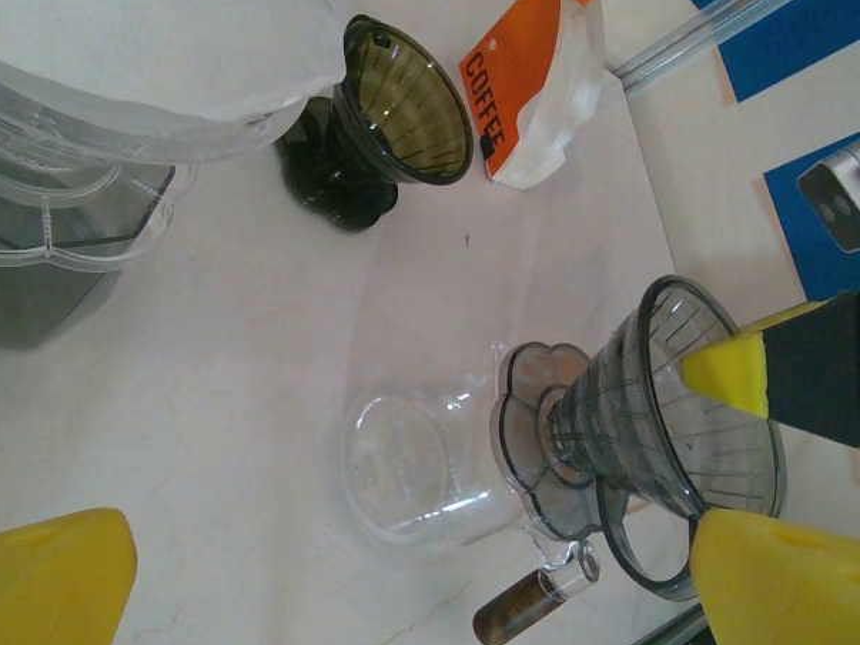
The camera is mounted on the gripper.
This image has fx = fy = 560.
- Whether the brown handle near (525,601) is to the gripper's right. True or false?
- True
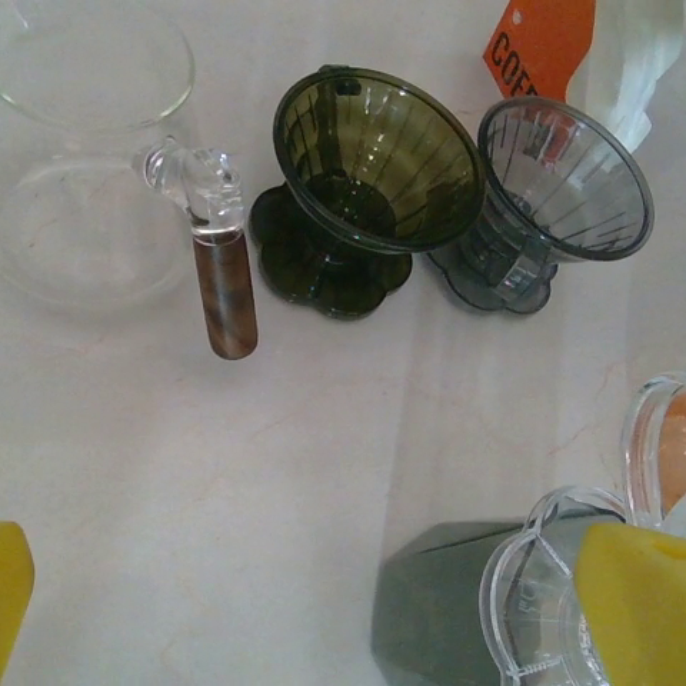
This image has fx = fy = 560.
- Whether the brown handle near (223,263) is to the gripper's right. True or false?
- False
